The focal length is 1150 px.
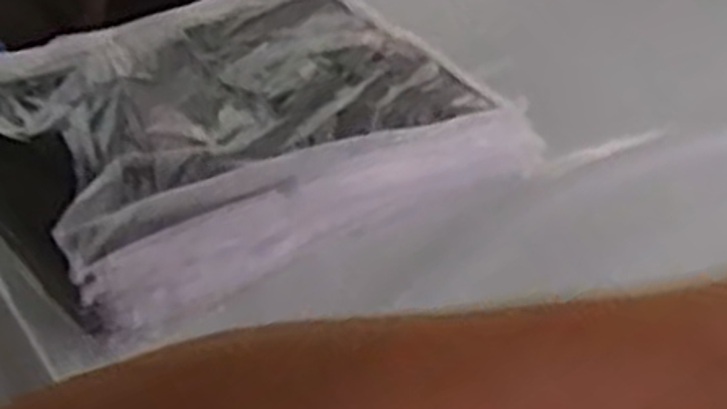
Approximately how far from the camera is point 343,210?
32.82 inches

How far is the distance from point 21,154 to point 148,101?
0.11 m

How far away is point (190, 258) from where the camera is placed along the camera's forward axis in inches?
29.98

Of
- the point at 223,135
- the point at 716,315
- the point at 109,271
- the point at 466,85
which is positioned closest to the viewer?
the point at 716,315

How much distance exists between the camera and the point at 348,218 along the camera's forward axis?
0.84 m

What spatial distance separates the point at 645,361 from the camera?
278mm

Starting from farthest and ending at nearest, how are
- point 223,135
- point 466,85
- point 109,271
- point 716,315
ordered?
point 466,85 > point 223,135 > point 109,271 > point 716,315

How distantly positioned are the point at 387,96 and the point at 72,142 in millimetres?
244

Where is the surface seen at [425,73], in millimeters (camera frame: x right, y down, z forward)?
(50, -105, 929)

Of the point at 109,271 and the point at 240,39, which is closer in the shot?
the point at 109,271

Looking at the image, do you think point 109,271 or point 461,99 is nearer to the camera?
point 109,271

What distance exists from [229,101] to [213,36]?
0.301 ft

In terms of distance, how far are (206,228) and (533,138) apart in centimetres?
28.9

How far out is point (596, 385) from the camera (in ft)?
0.94

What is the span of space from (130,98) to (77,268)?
16.4cm

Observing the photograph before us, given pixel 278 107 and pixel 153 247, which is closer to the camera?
pixel 153 247

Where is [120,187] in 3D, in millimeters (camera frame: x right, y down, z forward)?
(-155, -11, 737)

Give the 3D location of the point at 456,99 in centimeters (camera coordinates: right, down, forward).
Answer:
(7.4, -8.3, 91.6)

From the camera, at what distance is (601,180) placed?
0.95 metres

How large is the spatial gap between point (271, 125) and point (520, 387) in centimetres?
59.4

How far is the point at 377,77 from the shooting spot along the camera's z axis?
0.92 metres

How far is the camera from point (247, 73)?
0.93 m

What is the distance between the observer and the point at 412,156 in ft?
2.79
